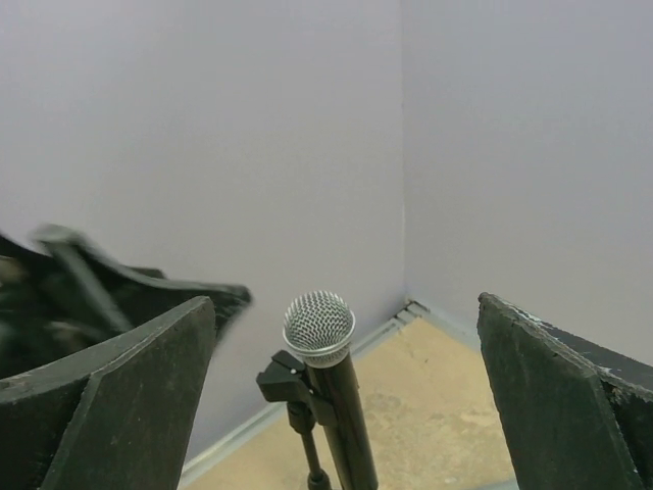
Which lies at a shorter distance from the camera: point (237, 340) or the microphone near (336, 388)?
the microphone near (336, 388)
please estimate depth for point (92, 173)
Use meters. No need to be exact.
roughly 0.47 meters
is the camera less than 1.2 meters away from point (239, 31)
yes
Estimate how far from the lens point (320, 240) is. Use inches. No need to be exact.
roughly 28 inches
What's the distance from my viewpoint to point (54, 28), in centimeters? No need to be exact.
roughly 41 centimeters
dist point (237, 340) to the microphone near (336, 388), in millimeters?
roughly 379 millimeters
